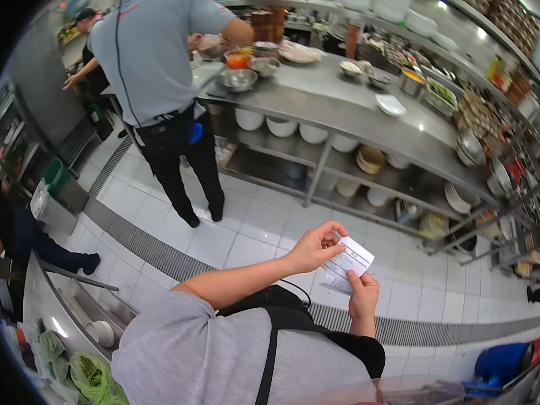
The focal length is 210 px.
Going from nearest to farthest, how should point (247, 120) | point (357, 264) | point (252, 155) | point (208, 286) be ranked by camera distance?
point (208, 286) → point (357, 264) → point (247, 120) → point (252, 155)

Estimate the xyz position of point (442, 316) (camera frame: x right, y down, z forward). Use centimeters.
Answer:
(145.7, 102.2, 111.8)

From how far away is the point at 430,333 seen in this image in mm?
1061

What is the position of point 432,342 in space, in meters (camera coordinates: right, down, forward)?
(1.283, 1.185, 1.011)

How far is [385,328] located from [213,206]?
1576mm

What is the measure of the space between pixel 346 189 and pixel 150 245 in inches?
60.98

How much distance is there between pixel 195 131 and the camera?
30.03 inches

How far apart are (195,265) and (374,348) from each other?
1.411m

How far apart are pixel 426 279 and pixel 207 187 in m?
1.838

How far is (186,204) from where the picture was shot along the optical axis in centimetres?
138.0

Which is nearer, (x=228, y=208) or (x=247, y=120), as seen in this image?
(x=247, y=120)

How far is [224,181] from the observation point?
1661 millimetres

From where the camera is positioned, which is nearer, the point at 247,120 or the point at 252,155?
the point at 247,120

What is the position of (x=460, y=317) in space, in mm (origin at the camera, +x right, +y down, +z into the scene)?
(1718, 1105, 1078)

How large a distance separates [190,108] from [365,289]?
0.817m

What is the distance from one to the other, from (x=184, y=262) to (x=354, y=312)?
1.381 metres

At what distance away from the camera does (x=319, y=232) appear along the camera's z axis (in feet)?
1.127

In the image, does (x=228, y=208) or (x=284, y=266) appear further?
(x=228, y=208)

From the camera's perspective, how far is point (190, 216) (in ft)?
4.811

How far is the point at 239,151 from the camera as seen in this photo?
189.8cm

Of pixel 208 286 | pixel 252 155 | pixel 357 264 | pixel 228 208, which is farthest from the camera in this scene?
pixel 252 155

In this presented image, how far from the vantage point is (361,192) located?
54.11 inches

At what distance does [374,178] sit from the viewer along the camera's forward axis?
3.856ft
